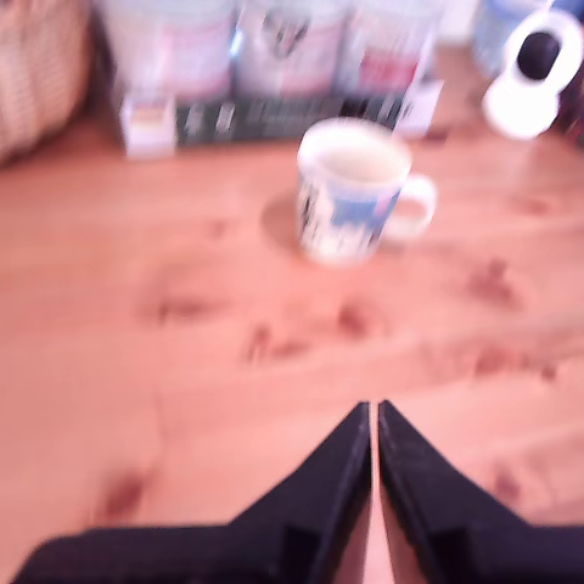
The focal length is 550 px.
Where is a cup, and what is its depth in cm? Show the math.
Location: (353, 163)
Opposite edges: (299, 191), (436, 191)
Apparent size = 436 - 299 = 137 px
Real size ≈ 10.3 cm
Depth = focal length × real size / apparent size = 550 × 10.3 / 137 = 41.4 cm
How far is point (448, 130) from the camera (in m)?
0.601
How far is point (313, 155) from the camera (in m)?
0.422
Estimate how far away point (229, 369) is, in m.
0.360
